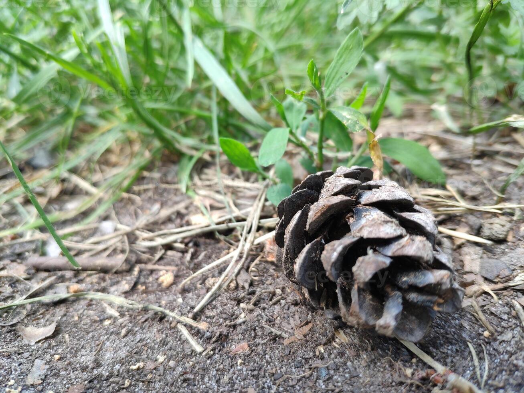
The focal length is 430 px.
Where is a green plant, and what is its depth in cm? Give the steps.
Position in the image: (332, 126)
Endpoints: (220, 140), (423, 146)
Apparent span = √((423 - 220)² + (146 - 140)²) = 203 px
True span ≈ 6.0 cm
Depth = focal length × true span / apparent span = 430 × 6.0 / 203 = 12.7 cm
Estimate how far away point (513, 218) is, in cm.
12.4
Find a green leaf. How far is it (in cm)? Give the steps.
Position in the image: (225, 84)
Endpoints: (193, 37), (264, 129)
Apparent span = √((264 - 193)² + (129 - 37)²) = 116 px
True span ≈ 4.1 cm
Depth = focal length × true span / apparent span = 430 × 4.1 / 116 = 15.2 cm
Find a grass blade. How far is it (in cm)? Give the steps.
Position in the image: (63, 63)
Endpoints: (6, 34), (110, 87)
Apparent span = √((110 - 6)² + (87 - 34)²) = 117 px
True span ≈ 3.9 cm
Depth = focal length × true span / apparent span = 430 × 3.9 / 117 = 14.3 cm
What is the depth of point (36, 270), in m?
0.132
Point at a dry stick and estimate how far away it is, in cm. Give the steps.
Position in the image: (205, 230)
Endpoints: (136, 244), (277, 218)
Apparent span = √((277 - 136)² + (244 - 218)²) = 143 px
True span ≈ 4.7 cm
Depth = focal length × true span / apparent span = 430 × 4.7 / 143 = 14.1 cm
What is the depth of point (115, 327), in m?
0.113
